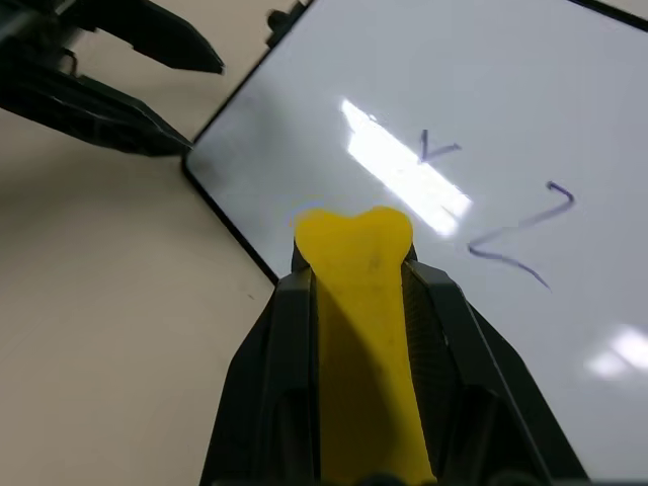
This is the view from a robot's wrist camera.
The segment joining point <473, 384> and the small bright yellow eraser block seen at <360, 333> has a length of 3.8cm.
The small bright yellow eraser block seen at <360, 333> sits 9.7cm from the camera.
The distance from the camera to point <254, 369> is 6.6cm.
The distance between the lens and point <131, 137> is 17.7cm.
Point <122, 143> sits deeper in the scene than point <473, 384>, by 12.0cm.
Measured from the camera, point <32, 100> is 15.7cm away.
In this image, the depth of point <568, 225> is roughly 17.3cm.
Measured in 3D, the distance from point <131, 137> to point <541, 282> is 19.2cm.
